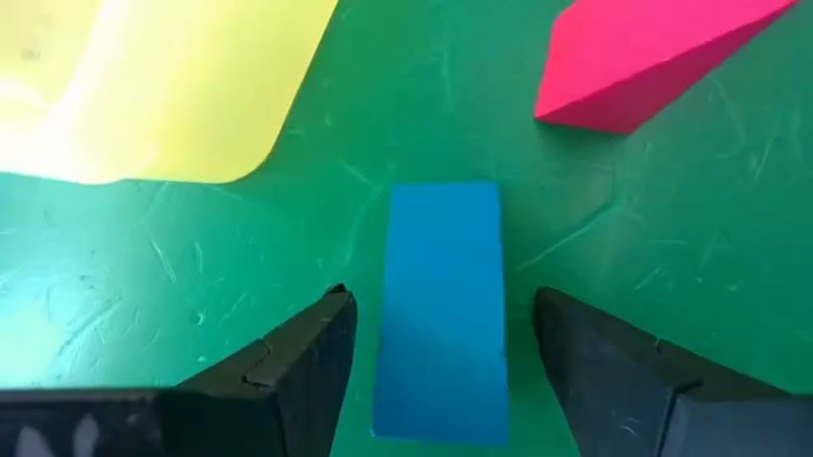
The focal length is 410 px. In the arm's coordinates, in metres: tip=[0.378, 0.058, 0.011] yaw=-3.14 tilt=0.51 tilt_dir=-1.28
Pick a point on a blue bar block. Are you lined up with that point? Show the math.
Blue bar block: at (441, 311)
Going straight down, the gripper lands at: (448, 303)
Error right in the image ≈ 0.000 m
Error up in the image ≈ -0.001 m
Image right, in the arm's axes = (cos(yaw), sin(yaw)) = (cos(-3.14), sin(-3.14)) = (-1.000, -0.002)
Image up, in the arm's axes = (-sin(yaw), cos(yaw)) = (0.002, -1.000)
Move = error right · image right + error up · image up = 0.000 · (-1.000, -0.002) + (-0.001) · (0.002, -1.000) = (0.000, 0.001) m
Goal = tip + move = (0.378, 0.058) + (0.000, 0.001) = (0.378, 0.059) m
Distance to move = √(0.000² + 0.001²) = 0.001 m
Lined up (within 0.02 m)? 0.001 < 0.02, so yes
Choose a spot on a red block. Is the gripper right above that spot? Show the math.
Red block: at (635, 57)
Going straight down, the gripper lands at: (448, 303)
Error right in the image ≈ 0.038 m
Error up in the image ≈ 0.046 m
Image right, in the arm's axes = (cos(yaw), sin(yaw)) = (cos(-3.14), sin(-3.14)) = (-1.000, -0.002)
Image up, in the arm's axes = (-sin(yaw), cos(yaw)) = (0.002, -1.000)
Move = error right · image right + error up · image up = 0.038 · (-1.000, -0.002) + 0.046 · (0.002, -1.000) = (-0.038, -0.046) m
Goal = tip + move = (0.378, 0.058) + (-0.038, -0.046) = (0.340, 0.012) m
Distance to move = √((-0.038)² + (-0.046)²) = 0.060 m
Lined up (within 0.02 m)? 0.060 ≥ 0.02, so no
